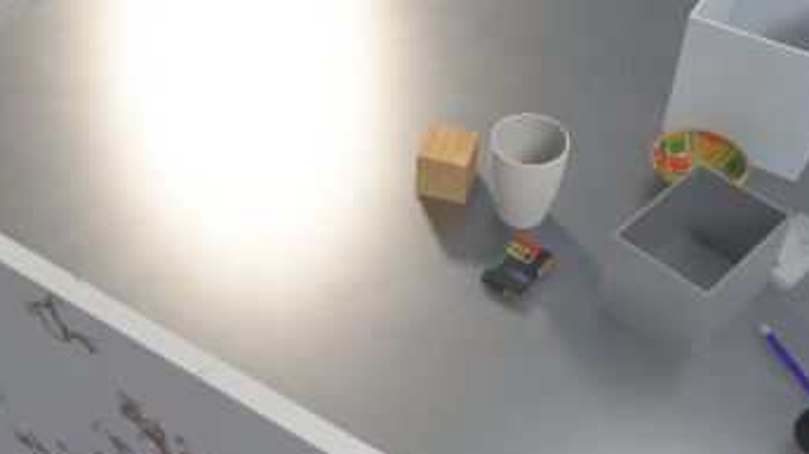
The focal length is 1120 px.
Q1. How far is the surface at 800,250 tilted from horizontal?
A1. 1 degree

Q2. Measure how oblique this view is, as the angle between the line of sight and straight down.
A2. 44 degrees

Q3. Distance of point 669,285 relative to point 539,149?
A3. 21.9 centimeters

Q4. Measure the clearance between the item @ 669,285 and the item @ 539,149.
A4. 9.3 centimeters

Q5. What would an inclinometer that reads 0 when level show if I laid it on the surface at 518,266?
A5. 1 degree

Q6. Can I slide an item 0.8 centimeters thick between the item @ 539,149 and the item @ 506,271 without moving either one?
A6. yes

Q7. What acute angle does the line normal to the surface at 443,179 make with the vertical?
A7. 90 degrees

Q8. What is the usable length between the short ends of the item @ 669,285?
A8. 13.0 centimeters

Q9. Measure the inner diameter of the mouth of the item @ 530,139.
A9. 7.2 centimeters

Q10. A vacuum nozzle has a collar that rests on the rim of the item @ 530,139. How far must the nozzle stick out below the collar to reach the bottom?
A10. 9.1 centimeters

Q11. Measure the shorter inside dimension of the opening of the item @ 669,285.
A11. 9.5 centimeters

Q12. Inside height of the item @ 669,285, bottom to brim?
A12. 9.2 centimeters

